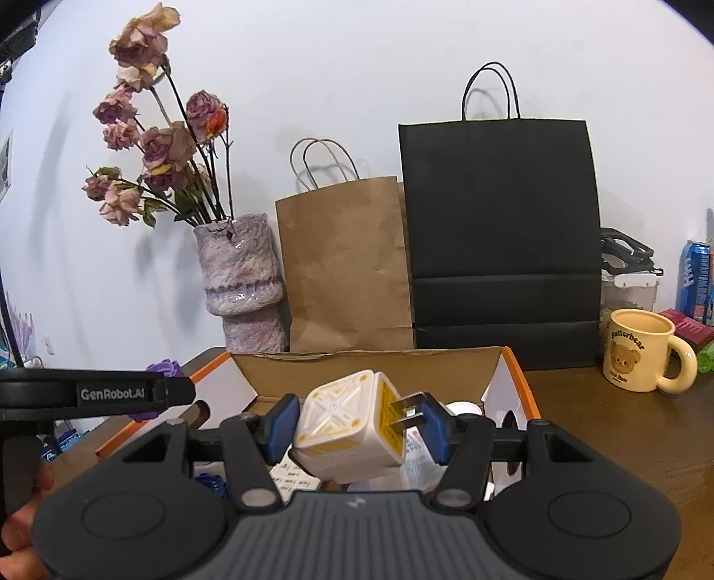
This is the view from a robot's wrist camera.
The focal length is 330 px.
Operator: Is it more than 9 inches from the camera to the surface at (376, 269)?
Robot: Yes
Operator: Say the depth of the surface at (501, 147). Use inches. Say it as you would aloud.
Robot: Thirteen inches
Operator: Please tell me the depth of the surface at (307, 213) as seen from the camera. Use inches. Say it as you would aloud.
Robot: Nineteen inches
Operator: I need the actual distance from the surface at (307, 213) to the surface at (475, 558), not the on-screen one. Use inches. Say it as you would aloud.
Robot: Twenty inches
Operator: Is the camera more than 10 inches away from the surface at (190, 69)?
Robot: Yes
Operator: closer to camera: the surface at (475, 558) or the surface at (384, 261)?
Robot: The surface at (475, 558)
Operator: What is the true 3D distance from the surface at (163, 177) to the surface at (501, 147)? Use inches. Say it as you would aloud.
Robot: Seventeen inches
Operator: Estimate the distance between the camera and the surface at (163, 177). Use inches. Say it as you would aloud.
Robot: Fourteen inches
